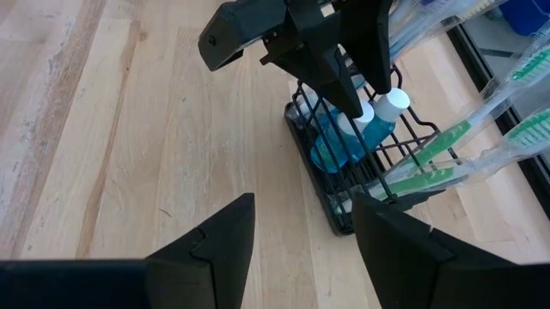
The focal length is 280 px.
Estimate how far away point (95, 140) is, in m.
0.267
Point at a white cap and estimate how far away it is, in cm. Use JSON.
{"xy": [394, 102], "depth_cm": 22.4}
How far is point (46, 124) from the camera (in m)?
0.265
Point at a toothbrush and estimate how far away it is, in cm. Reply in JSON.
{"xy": [526, 141], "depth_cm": 13.5}
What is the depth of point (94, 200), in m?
0.241
